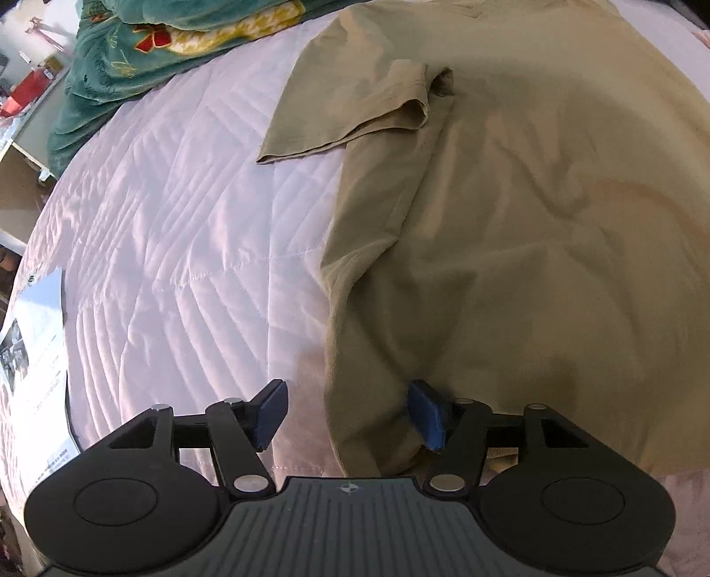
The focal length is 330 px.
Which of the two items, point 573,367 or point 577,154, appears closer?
point 573,367

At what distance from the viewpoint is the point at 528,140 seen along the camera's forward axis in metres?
0.164

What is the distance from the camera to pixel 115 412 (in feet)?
0.685

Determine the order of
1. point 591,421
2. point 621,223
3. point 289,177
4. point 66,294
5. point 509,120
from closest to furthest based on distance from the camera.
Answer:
1. point 591,421
2. point 621,223
3. point 509,120
4. point 289,177
5. point 66,294

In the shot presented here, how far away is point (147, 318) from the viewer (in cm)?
23.3

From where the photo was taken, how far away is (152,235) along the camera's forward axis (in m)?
0.268

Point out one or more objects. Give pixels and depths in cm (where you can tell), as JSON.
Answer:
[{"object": "teal blanket", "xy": [116, 58]}, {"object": "olive T-shirt", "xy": [510, 231], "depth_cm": 14.5}, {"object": "pale pink quilt", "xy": [178, 231], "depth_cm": 25.7}]

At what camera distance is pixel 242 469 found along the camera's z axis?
60 millimetres

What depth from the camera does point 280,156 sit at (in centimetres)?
24.0

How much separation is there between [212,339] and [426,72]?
236 mm

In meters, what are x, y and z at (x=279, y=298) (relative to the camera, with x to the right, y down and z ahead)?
(-0.041, -0.001, 0.203)

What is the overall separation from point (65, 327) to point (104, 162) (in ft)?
0.904

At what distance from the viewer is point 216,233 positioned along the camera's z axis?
241 mm

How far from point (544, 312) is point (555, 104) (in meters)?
0.157

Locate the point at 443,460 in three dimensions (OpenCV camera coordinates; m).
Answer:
(0.021, 0.035, 0.064)

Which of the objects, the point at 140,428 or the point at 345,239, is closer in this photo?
the point at 140,428

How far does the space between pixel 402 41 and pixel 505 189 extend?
8.13 inches

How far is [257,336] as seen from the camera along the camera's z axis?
0.654 ft
